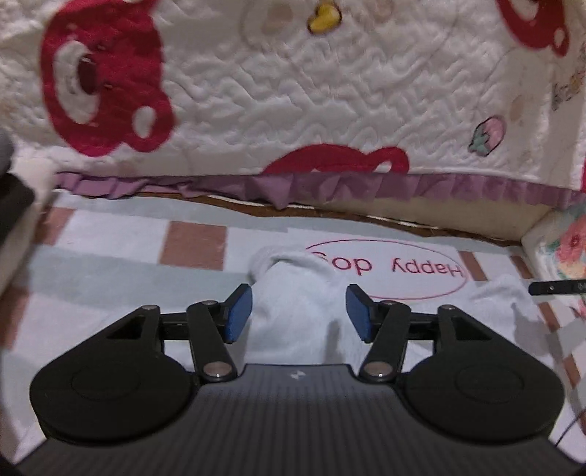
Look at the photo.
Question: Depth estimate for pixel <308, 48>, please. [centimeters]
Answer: 24.4 cm

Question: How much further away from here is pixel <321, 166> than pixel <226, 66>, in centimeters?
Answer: 9.3 cm

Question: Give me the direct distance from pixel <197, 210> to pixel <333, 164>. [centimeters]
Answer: 18.2 cm

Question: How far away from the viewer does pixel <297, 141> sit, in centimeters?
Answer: 31.6 cm

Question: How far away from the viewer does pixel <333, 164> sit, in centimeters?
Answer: 34.1 cm

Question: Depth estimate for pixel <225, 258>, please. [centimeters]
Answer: 28.5 cm

